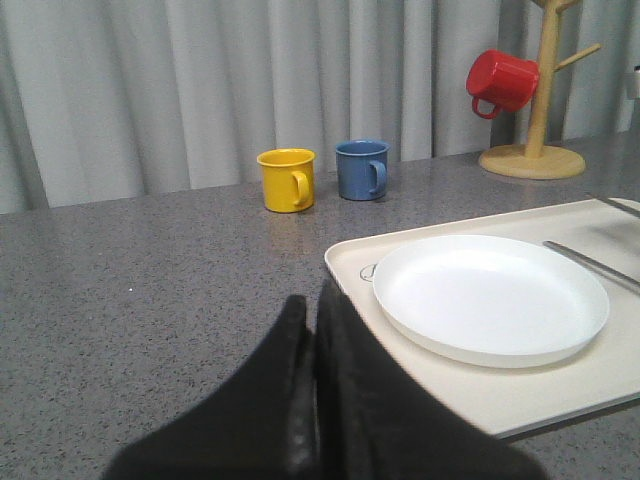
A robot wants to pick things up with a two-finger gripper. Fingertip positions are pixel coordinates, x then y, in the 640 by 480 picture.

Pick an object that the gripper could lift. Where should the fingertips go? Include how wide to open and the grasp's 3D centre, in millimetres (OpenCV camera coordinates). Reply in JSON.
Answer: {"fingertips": [[529, 348], [572, 383]], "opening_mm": 39, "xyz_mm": [157, 101, 338]}

